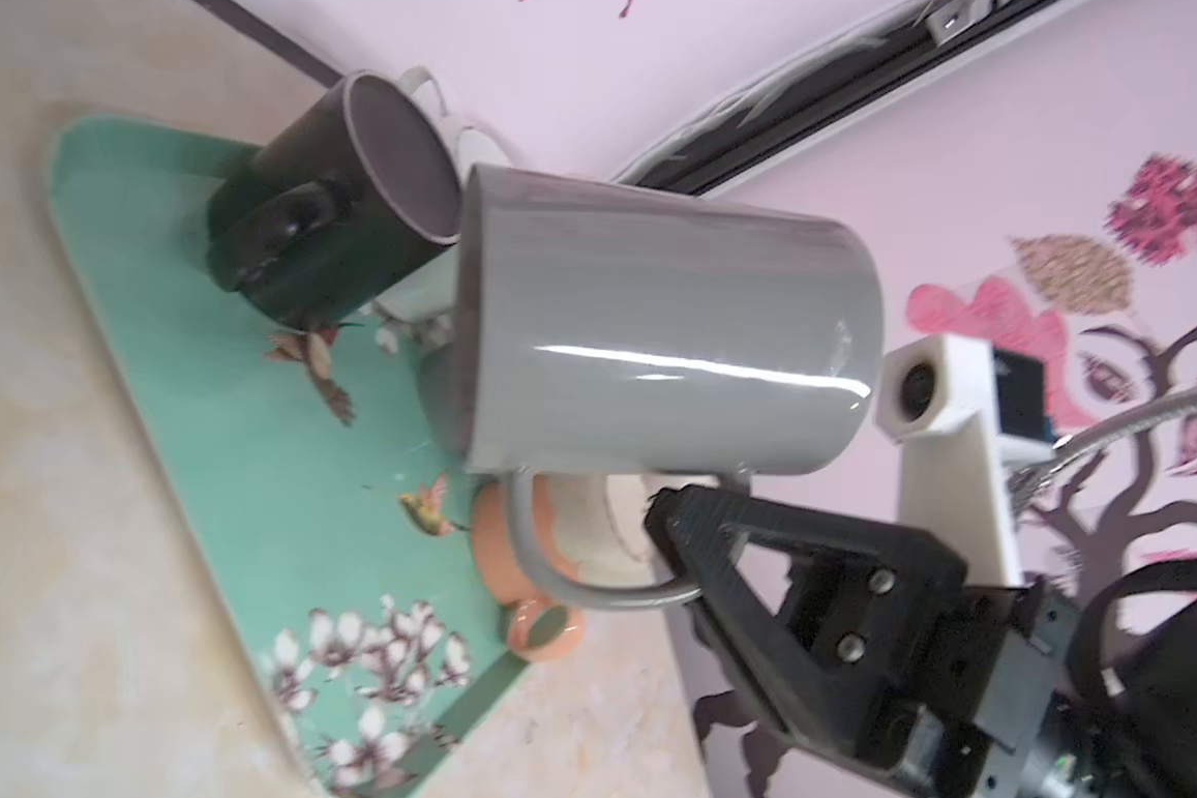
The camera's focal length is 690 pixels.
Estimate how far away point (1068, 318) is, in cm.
58.8
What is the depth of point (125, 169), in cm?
30.4
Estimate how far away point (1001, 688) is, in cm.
18.0
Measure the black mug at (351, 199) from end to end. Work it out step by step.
Real size ≈ 12.1 cm
Edges: (239, 293), (435, 130)
Size in pixels = √((435 − 239)² + (293 − 130)²) = 255 px
